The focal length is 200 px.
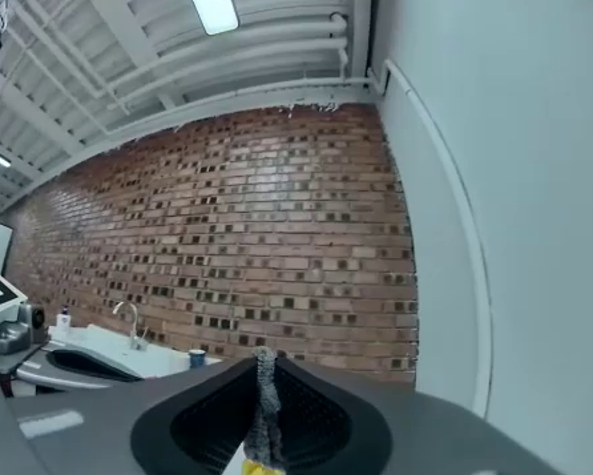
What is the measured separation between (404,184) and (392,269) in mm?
431

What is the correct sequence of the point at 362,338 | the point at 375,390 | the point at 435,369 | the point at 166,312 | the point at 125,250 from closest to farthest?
the point at 375,390, the point at 435,369, the point at 362,338, the point at 166,312, the point at 125,250

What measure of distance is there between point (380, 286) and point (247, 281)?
1.896ft

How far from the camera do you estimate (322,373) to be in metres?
0.077

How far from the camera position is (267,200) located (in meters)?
1.006

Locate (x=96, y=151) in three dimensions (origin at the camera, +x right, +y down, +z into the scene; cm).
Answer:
(-204.5, -99.3, 144.2)

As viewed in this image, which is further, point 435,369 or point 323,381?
point 435,369

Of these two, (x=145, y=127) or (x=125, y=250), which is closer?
(x=125, y=250)

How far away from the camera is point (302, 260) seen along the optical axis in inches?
34.60

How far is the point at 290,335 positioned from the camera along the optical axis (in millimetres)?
763

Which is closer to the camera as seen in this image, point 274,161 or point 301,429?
point 301,429

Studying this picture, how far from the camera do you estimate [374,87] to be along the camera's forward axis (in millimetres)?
1177

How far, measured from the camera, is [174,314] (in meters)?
0.818

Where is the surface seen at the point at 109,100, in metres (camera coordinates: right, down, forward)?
(-1.497, -1.221, 1.099)

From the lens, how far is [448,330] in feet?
1.747

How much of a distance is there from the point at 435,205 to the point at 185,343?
120.3 cm

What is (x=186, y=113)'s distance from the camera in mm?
1320

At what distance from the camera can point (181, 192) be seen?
1.082 m

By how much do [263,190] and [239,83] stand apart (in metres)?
1.194

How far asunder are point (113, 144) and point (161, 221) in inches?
53.91

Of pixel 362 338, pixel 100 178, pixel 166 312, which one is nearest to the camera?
pixel 362 338

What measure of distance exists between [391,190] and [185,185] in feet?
3.773

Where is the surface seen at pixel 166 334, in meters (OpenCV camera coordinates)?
(-0.628, 0.468, 0.782)
